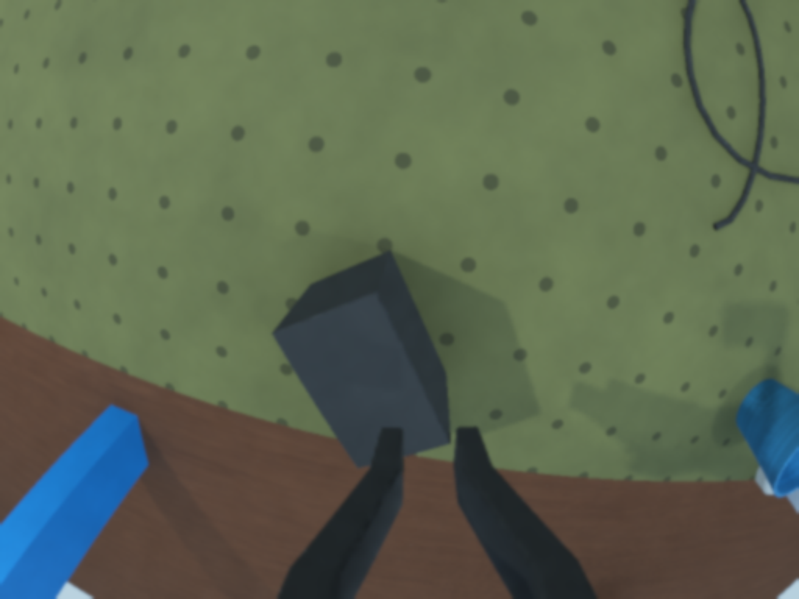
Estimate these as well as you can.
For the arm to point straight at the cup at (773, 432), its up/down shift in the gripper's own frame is 0.071m down.
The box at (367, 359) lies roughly 0.052m from the fingertips.
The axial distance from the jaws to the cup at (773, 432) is 0.050m.
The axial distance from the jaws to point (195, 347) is 0.117m.
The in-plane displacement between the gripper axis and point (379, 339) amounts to 0.020m to the left and 0.020m up.
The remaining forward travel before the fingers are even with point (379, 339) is 0.044m.
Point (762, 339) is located 0.295m from the end effector's fingertips.
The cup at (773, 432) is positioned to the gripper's right.
